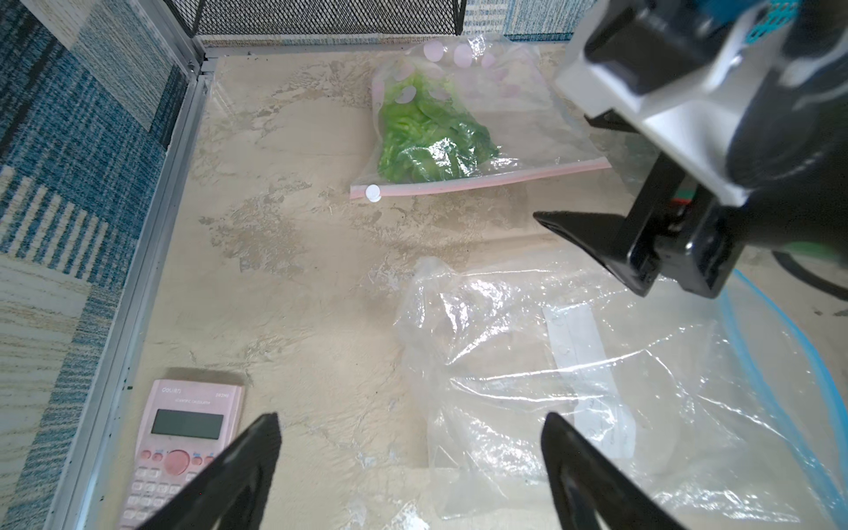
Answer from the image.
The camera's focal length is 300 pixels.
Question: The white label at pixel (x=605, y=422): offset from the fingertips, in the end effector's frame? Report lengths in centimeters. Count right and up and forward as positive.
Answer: [18.2, -16.6, 11.9]

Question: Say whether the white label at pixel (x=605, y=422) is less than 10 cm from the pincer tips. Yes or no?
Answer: no

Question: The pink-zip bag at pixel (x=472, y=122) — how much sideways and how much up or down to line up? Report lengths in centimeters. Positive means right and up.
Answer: [6.3, 6.6]

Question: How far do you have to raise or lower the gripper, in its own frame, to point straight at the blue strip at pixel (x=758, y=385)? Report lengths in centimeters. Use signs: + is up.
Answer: -14.6

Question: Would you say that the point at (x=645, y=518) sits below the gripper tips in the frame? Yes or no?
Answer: yes

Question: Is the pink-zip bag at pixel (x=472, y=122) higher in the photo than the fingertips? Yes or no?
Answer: yes

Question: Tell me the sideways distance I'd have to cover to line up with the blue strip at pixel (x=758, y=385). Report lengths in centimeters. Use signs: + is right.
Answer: 33.9

